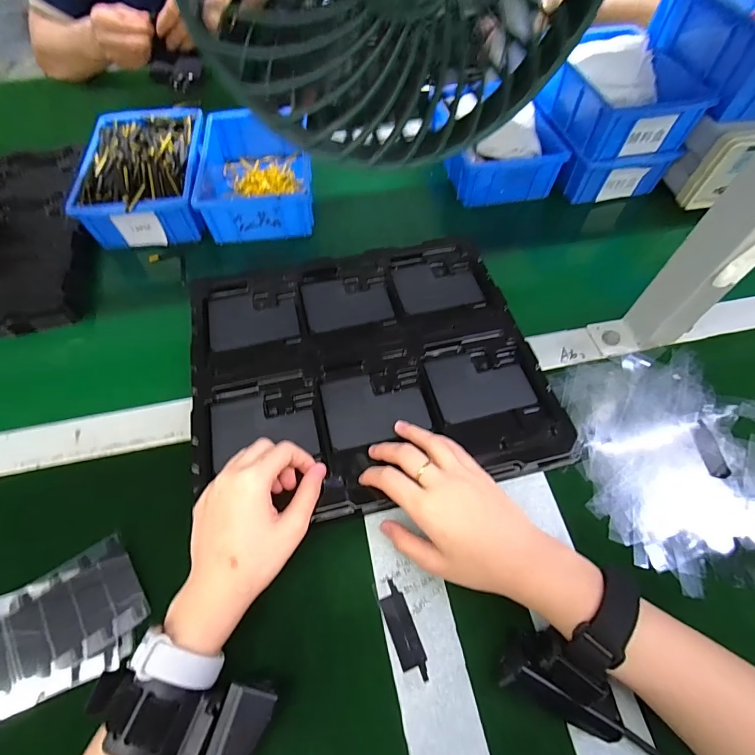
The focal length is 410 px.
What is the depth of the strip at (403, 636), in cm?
29.9
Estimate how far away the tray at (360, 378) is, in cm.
40.1
